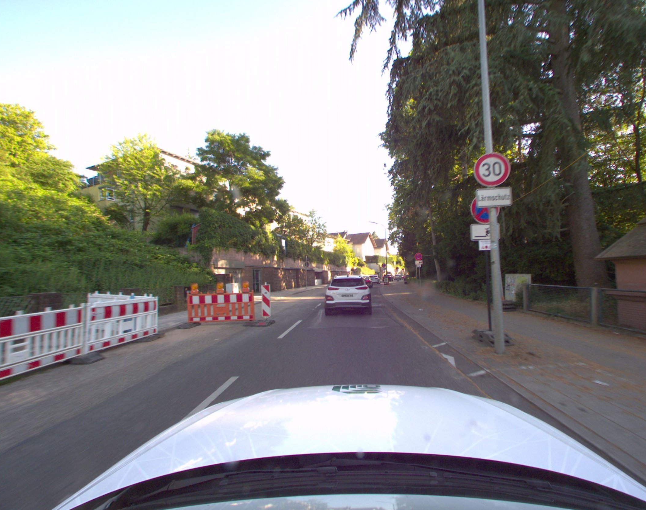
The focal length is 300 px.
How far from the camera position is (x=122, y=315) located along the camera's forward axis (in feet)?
23.4

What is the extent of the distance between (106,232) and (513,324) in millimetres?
22884

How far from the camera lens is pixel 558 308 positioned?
302 inches

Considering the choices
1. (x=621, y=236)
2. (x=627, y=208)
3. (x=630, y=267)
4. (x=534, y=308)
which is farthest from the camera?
(x=627, y=208)

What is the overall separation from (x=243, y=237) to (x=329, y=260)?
30.9m

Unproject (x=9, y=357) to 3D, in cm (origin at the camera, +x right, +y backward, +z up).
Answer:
(-615, -641, -204)

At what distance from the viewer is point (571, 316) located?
274 inches

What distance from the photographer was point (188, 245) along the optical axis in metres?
20.6

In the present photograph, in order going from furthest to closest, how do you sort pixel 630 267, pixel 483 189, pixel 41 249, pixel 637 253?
pixel 41 249, pixel 630 267, pixel 637 253, pixel 483 189

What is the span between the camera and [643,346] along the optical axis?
4.44m

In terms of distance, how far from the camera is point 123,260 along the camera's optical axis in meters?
15.5

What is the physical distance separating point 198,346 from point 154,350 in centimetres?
87

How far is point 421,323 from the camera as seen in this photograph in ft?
26.6

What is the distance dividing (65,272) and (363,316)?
38.8ft

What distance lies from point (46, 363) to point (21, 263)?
9.20m

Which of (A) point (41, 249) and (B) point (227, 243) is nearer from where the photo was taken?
(A) point (41, 249)

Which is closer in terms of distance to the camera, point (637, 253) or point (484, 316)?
point (637, 253)

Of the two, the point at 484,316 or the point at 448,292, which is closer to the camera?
the point at 484,316

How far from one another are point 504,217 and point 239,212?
36348mm

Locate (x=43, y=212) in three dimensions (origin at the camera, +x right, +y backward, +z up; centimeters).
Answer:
(-1571, -1868, 228)

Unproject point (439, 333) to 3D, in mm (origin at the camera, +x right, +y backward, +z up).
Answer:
(2794, -6707, -1849)

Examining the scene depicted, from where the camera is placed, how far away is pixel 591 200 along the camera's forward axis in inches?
400

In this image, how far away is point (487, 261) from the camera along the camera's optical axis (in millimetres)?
12604
